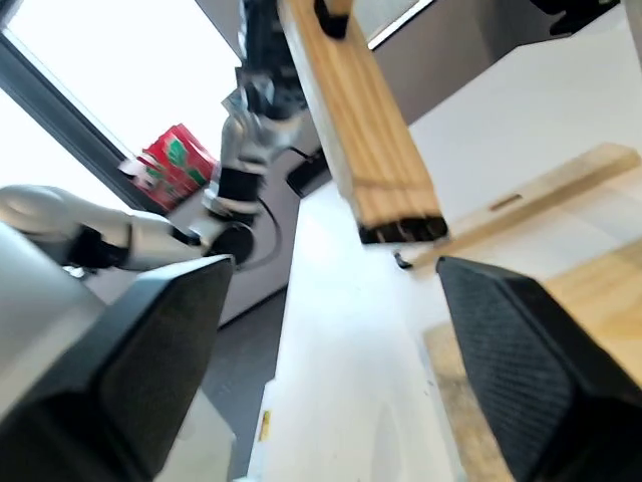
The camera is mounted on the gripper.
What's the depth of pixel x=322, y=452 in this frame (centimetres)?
The depth is 24.6 centimeters.
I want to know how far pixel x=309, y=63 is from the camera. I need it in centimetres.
Somewhere near 16.1 centimeters.
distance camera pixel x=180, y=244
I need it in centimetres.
Looks like 39.1 centimeters.
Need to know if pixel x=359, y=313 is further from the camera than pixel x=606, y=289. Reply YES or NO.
YES
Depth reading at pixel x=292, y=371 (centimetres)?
It's about 34.0 centimeters away.
